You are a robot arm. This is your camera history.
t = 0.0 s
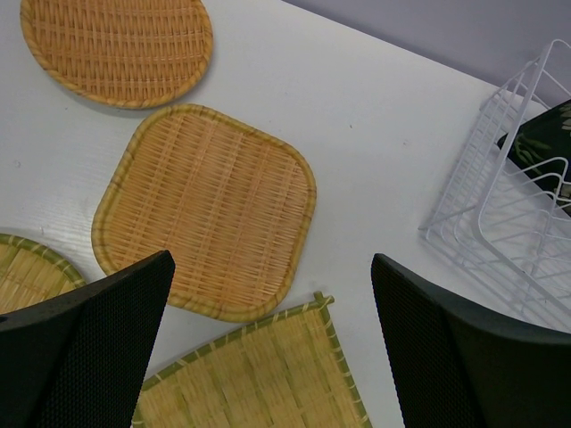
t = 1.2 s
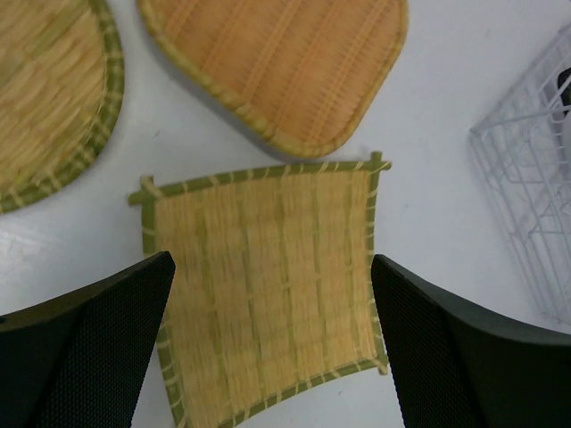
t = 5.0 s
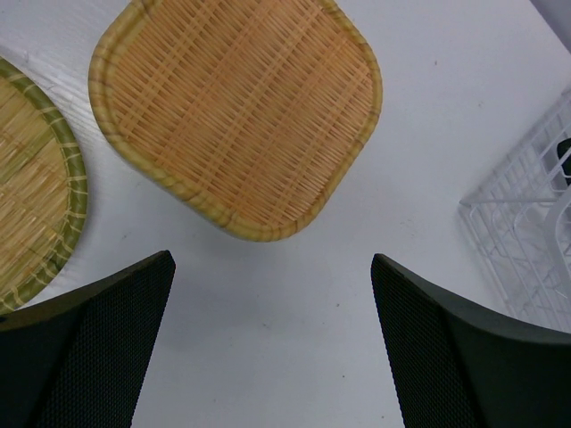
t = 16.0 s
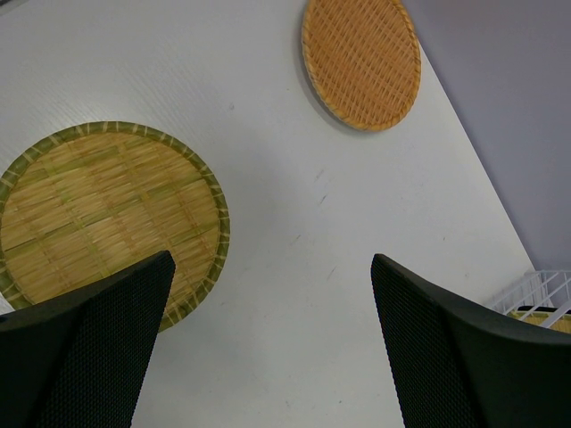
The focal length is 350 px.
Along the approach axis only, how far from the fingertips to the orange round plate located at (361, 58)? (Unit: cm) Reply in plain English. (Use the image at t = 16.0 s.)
In the gripper's forward direction, the gap from the tips to the orange round plate located at (361, 58) measures 32.5 cm.
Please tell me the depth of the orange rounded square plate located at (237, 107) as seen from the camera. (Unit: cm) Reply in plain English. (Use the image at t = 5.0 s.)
From the lens, the orange rounded square plate located at (237, 107) is about 27.1 cm away.
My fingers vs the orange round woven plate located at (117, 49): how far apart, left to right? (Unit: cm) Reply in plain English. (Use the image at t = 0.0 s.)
The left/right displacement of the orange round woven plate located at (117, 49) relative to the tool tip is 17.1 cm to the left.
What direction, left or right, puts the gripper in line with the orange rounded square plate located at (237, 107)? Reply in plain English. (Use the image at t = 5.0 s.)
In the photo, the orange rounded square plate located at (237, 107) is found to the left of the gripper.
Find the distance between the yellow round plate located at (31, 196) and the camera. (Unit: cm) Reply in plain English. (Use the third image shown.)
The camera sees the yellow round plate located at (31, 196) at a depth of 21.7 cm.
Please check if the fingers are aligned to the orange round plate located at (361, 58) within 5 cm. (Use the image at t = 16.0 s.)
No.
